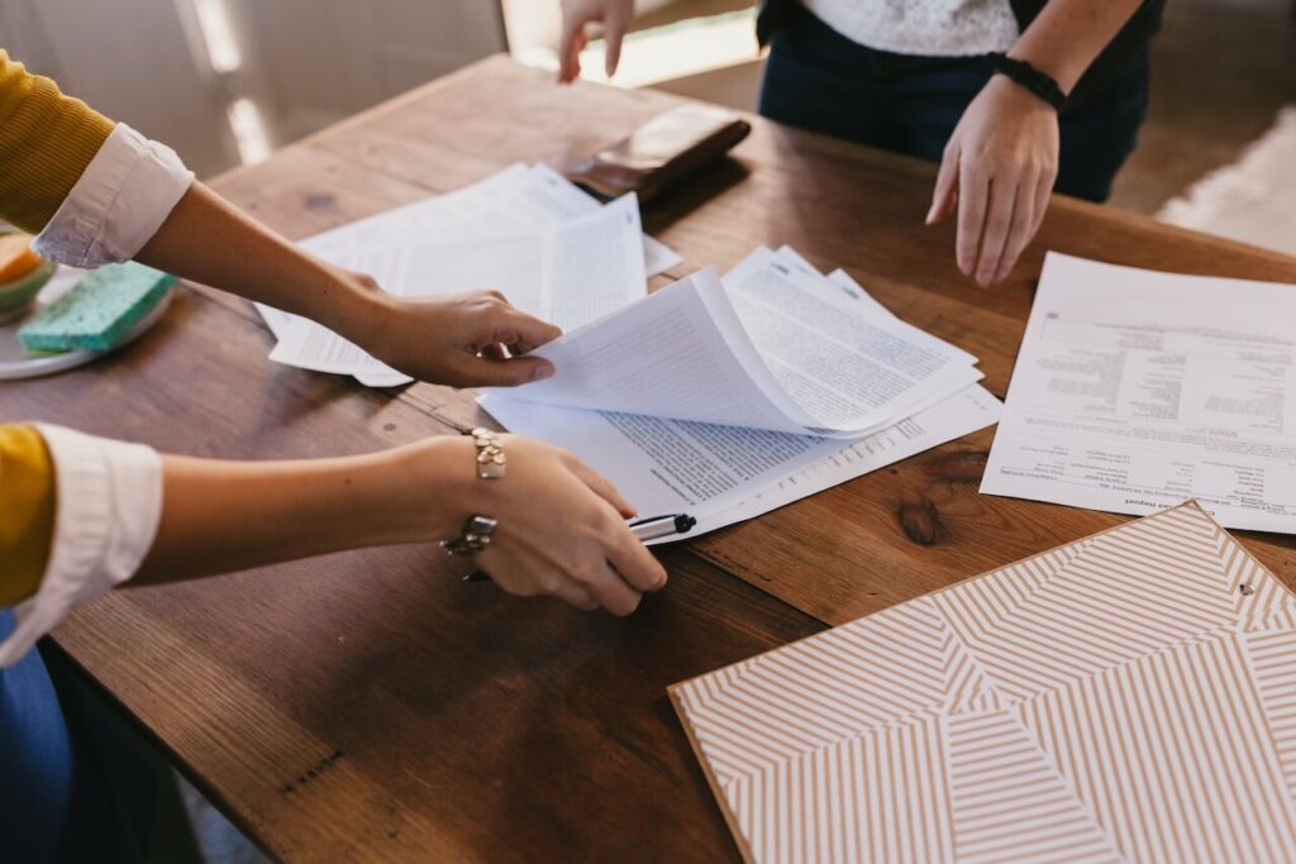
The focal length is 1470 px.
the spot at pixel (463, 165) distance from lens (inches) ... 47.3
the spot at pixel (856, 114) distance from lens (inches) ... 47.3
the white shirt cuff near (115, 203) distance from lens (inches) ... 34.3
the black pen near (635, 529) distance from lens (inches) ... 31.9
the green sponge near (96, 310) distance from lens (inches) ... 39.8
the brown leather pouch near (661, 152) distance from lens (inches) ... 44.1
